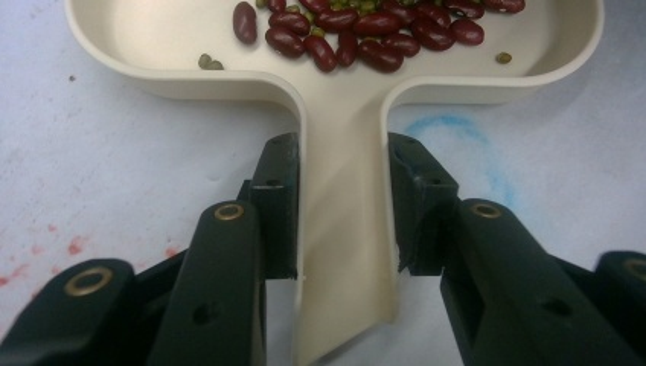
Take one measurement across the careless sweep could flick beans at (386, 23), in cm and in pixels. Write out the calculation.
Real size ≈ 1.8 cm
Edge pixels: (355, 23), (404, 23)
Size in pixels = 404 − 355 = 49 px
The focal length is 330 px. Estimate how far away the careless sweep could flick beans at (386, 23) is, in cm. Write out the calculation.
Depth = focal length × real size ÷ size in pixels = 330 × 1.8 ÷ 49 = 12.1 cm
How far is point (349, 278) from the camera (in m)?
0.099
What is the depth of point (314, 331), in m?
0.095
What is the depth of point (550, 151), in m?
0.121
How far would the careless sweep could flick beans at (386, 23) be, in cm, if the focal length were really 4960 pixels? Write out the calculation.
Depth = focal length × real size ÷ size in pixels = 4960 × 1.8 ÷ 49 = 182.2 cm
